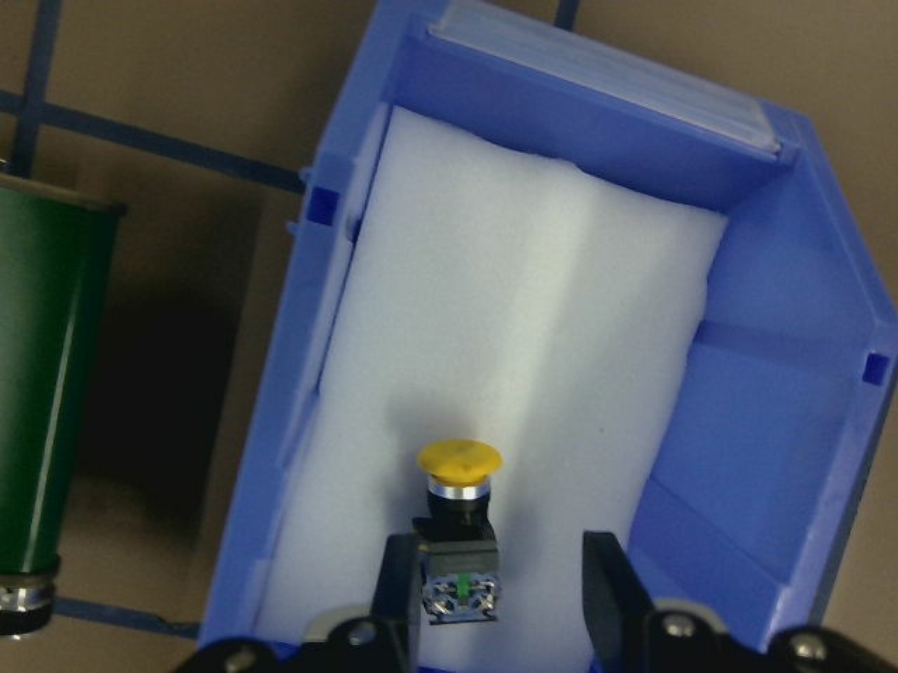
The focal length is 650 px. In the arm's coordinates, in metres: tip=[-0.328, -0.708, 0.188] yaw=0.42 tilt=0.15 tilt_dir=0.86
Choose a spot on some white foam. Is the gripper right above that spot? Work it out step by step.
White foam: pixel (522, 309)
Spot straight below the gripper: (436, 443)
Offset right in the picture ≈ 0.045 m
Offset up in the picture ≈ 0.063 m
Picture right, in the arm's axes = (cos(yaw), sin(yaw)) = (cos(0.42), sin(0.42)) = (0.913, 0.408)
Picture up, in the arm's axes = (-sin(yaw), cos(yaw)) = (-0.408, 0.913)
Move = offset right × picture right + offset up × picture up = 0.045 × (0.913, 0.408) + 0.063 × (-0.408, 0.913) = (0.015, 0.076) m
New position = tip + move = (-0.328, -0.708) + (0.015, 0.076) = (-0.313, -0.632) m
Distance to move = √(0.015² + 0.076²) = 0.077 m
Lined up (within 0.02 m)? 0.077 ≥ 0.02, so no
